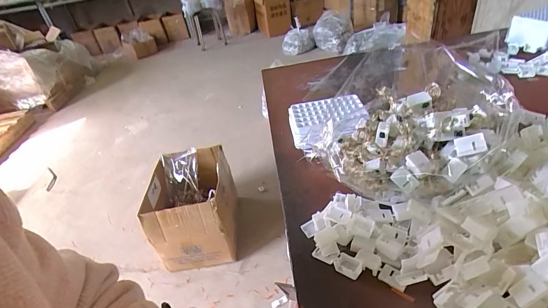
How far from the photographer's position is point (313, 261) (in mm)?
354

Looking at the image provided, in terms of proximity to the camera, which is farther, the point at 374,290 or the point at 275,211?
the point at 275,211

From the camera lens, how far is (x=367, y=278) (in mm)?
329

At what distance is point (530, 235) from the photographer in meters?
0.28

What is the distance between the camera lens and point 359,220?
0.36 metres

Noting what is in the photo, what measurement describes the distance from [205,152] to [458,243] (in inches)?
46.00

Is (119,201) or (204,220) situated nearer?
(204,220)

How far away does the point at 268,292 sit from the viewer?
1085 millimetres

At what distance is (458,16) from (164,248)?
57.45 inches

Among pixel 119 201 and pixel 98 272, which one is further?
pixel 119 201

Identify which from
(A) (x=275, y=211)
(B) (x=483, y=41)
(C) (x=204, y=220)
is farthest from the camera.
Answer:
(A) (x=275, y=211)

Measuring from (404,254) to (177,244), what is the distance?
3.085ft

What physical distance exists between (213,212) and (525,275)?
91.1 cm

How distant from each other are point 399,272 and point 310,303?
9.7cm

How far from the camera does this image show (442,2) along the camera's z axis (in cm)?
118.9

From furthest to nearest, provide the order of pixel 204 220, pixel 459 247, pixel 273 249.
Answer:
pixel 273 249 > pixel 204 220 > pixel 459 247

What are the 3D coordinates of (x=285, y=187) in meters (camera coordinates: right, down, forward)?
(0.017, 0.049, 0.459)

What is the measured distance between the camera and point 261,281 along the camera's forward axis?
3.681ft

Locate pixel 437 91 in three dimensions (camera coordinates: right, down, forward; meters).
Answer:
(0.200, -0.076, 0.382)

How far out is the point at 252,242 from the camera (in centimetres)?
140.9

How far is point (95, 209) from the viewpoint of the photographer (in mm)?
1650

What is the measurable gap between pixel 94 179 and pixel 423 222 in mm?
1964

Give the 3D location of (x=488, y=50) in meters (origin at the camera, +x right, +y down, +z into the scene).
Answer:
(0.479, -0.232, 0.698)
